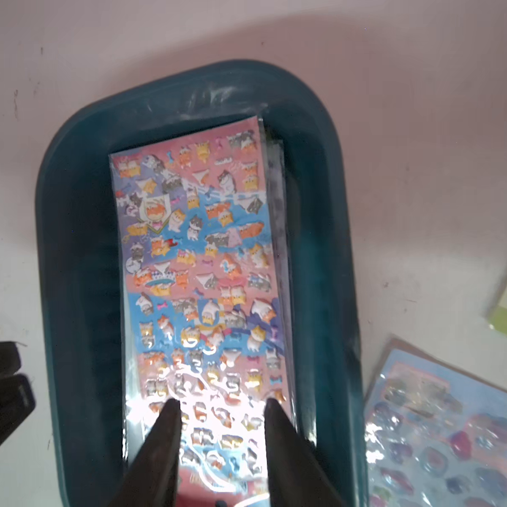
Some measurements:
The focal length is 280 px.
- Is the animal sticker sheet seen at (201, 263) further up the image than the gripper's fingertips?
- yes
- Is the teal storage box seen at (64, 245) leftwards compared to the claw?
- yes
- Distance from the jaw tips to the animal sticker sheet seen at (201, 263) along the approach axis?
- 3.7 inches
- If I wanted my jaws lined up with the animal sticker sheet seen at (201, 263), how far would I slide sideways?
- 0.5 inches to the left
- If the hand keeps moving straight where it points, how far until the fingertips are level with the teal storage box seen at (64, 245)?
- 3.8 inches
